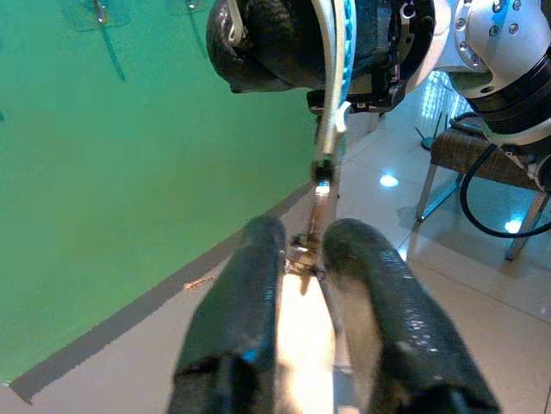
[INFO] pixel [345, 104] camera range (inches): 3.0
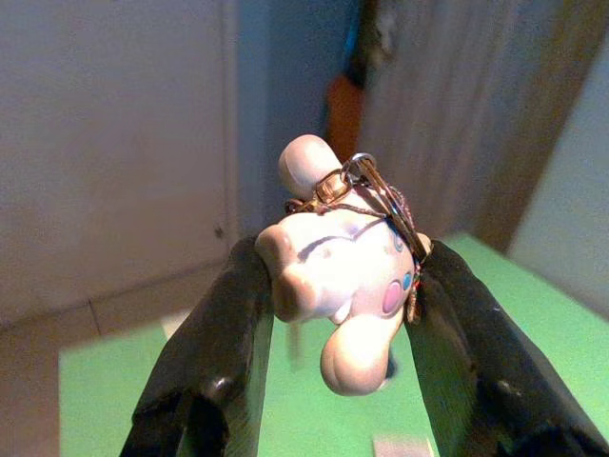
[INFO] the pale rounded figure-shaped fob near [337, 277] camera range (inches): 3.1
